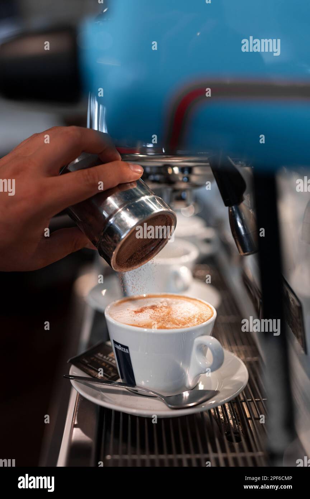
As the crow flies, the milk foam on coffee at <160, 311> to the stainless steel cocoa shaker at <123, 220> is 6.1in.
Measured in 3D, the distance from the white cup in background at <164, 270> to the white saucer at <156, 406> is 11.4in.
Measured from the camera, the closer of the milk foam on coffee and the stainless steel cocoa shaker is the stainless steel cocoa shaker.
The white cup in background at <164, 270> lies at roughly 31.7in from the camera.
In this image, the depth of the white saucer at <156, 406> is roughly 21.0in.
